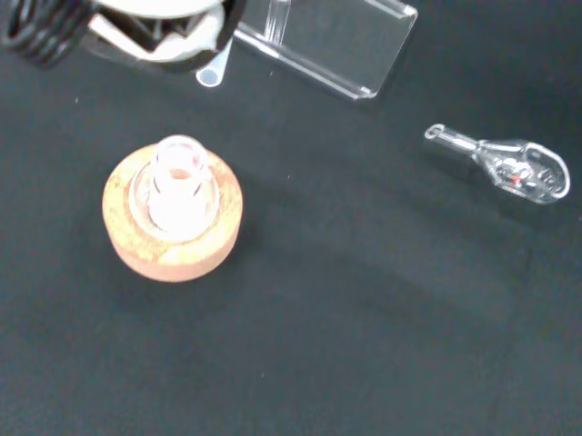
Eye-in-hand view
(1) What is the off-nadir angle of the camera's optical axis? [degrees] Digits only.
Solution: 25
